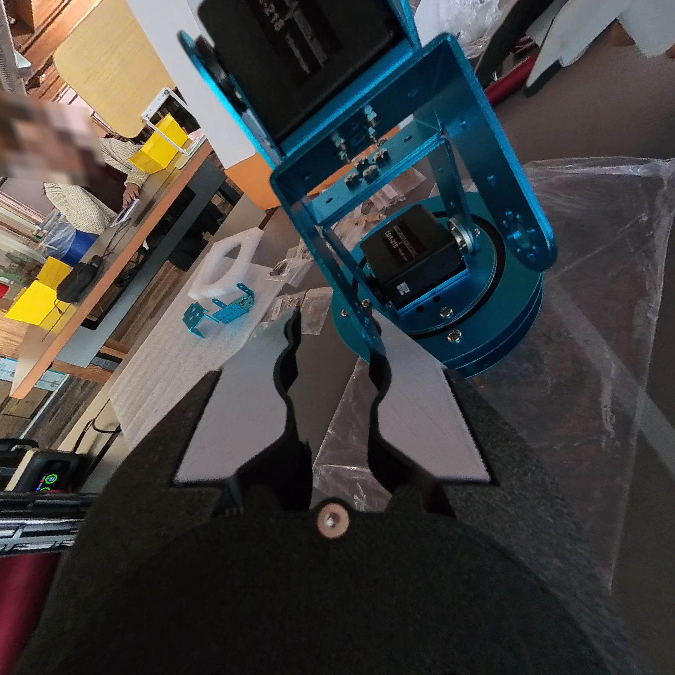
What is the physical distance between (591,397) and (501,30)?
0.21m

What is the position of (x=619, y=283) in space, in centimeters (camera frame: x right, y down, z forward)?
(17.4, -3.4, 17.5)

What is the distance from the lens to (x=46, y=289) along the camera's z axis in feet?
3.89

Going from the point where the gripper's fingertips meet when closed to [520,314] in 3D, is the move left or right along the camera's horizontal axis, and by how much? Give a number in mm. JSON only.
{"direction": "right", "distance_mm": 82}

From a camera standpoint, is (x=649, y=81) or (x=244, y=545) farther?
(x=649, y=81)

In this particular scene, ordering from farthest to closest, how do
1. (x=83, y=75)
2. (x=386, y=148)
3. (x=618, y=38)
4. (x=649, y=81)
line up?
(x=83, y=75), (x=649, y=81), (x=618, y=38), (x=386, y=148)

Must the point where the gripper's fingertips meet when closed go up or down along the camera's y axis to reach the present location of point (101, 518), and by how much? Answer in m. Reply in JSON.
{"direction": "down", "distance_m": 0.050}

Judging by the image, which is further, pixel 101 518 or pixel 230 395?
pixel 230 395

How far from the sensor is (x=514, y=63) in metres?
0.32

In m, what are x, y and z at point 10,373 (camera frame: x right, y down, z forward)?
(-3.429, 0.377, 2.965)

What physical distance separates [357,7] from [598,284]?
0.20 meters

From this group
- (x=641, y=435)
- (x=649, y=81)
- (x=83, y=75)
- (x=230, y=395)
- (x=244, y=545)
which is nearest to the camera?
(x=244, y=545)

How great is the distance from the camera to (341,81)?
0.239 feet

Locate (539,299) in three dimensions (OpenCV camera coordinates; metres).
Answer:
(0.102, -0.019, 0.144)

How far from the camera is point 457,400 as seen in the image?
82 millimetres

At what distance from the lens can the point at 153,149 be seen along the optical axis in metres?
1.19

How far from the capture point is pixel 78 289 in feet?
3.34

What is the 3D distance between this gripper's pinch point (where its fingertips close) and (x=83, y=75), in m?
1.25

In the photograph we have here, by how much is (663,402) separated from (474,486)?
0.16 m

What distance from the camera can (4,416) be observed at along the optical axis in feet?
10.00

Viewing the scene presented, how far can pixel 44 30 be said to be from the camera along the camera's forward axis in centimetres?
478.8

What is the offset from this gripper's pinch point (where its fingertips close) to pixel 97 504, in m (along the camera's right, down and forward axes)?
(-0.049, 0.048, -0.095)

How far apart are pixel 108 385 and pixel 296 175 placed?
0.63m

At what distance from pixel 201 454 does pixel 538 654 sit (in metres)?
0.07

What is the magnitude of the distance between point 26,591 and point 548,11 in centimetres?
70.0

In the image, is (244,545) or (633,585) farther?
(633,585)

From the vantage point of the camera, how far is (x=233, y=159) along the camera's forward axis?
424mm
